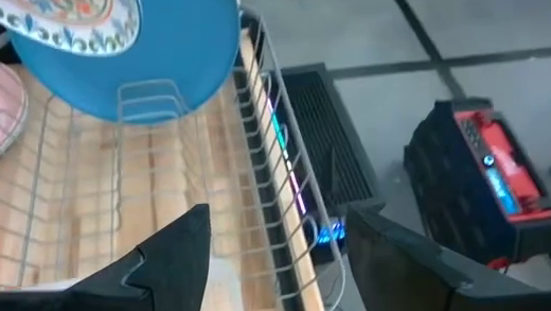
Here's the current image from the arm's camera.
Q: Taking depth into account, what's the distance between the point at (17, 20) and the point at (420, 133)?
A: 126 centimetres
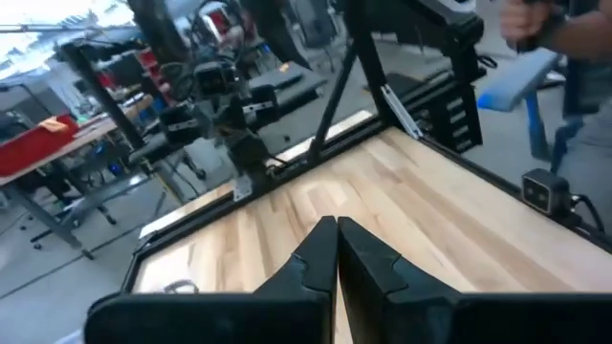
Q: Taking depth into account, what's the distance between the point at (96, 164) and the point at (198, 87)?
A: 318 centimetres
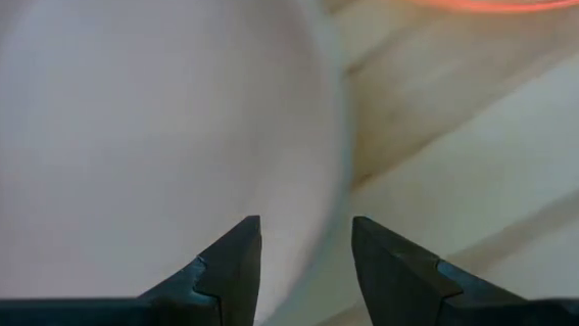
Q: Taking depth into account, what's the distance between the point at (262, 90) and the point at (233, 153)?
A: 3 centimetres
